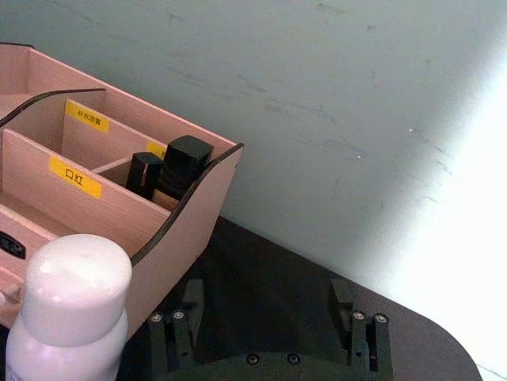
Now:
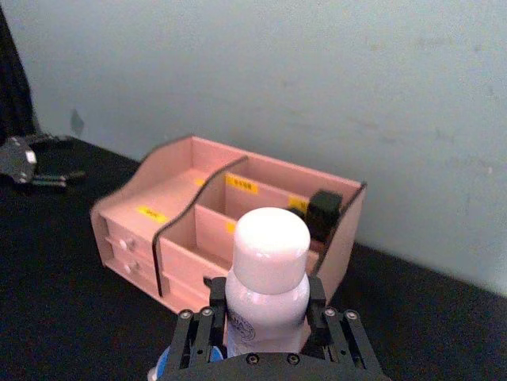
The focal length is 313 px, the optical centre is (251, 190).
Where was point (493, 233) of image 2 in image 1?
[350, 220]
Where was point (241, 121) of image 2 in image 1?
[109, 53]
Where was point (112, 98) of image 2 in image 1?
out of view
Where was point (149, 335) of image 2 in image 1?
out of view
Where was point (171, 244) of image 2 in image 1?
out of view
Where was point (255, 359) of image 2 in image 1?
on the gripper
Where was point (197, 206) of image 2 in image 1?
[8, 131]
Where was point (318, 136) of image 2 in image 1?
[199, 90]
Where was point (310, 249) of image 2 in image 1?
[163, 207]
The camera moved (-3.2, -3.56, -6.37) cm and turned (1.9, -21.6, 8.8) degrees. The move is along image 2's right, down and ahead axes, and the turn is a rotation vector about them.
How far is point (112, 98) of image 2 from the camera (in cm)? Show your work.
Same point in image 1: out of view, so can't triangulate
Depth: about 70.6 cm
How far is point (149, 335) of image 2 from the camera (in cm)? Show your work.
Same point in image 1: out of view, so can't triangulate
Depth: about 33.3 cm
